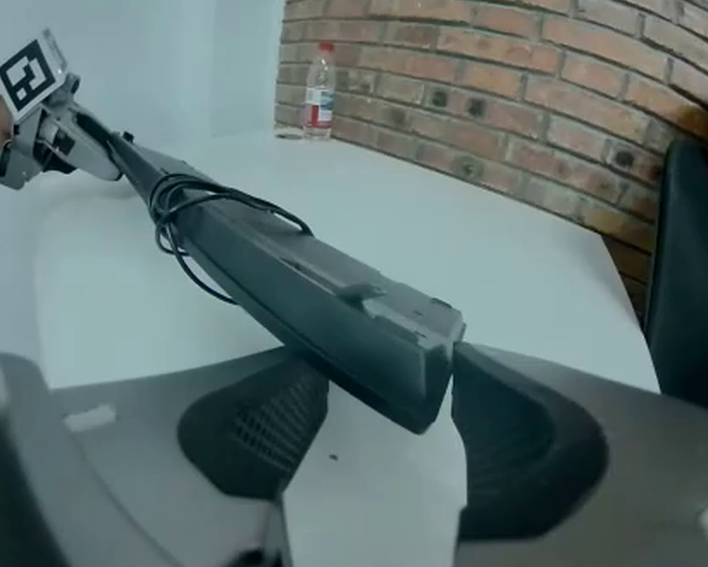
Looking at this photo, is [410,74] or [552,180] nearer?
[552,180]

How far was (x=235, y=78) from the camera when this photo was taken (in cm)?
53.3

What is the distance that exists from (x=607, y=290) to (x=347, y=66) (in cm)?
65.5

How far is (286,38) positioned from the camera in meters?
0.514

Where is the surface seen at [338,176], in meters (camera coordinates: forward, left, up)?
(0.396, 0.028, 0.170)

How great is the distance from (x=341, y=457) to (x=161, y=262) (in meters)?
0.202

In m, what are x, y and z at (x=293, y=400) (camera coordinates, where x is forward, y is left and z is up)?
(0.089, 0.021, -0.040)

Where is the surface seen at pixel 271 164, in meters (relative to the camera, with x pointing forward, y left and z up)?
(0.405, 0.145, 0.194)

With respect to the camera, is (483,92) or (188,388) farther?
(483,92)

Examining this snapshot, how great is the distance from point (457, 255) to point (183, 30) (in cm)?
76.3

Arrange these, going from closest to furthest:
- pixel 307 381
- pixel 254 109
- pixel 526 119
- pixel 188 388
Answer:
pixel 188 388 → pixel 307 381 → pixel 526 119 → pixel 254 109

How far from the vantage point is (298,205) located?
0.306 meters

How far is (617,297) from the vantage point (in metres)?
0.225

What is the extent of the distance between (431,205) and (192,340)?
32.3 centimetres

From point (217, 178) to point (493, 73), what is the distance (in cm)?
49.7

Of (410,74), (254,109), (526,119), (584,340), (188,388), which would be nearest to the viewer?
(188,388)

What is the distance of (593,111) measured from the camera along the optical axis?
25.9 centimetres

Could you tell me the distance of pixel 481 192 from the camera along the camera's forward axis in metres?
0.428

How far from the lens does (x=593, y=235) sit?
346 mm

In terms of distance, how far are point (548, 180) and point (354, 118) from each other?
449 mm

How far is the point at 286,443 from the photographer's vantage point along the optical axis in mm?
89

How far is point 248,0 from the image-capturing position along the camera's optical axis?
40.4cm
